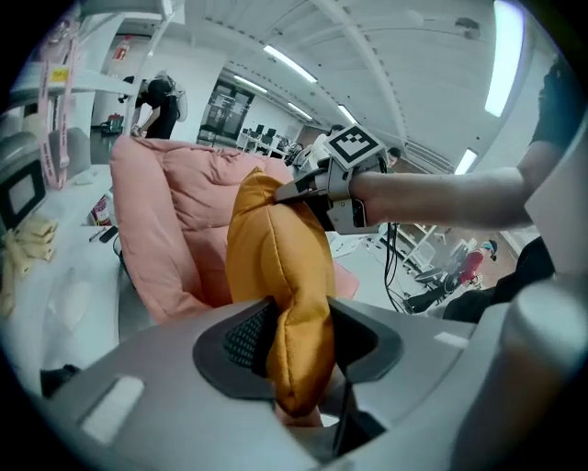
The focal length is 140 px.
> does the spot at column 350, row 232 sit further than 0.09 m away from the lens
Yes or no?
yes
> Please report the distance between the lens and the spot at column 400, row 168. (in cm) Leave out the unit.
351.4
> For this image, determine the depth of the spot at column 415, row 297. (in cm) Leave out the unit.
148.6
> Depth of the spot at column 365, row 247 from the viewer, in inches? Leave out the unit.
104.9
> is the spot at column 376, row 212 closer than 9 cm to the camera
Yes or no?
no
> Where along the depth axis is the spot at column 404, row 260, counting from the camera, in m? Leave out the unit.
3.134
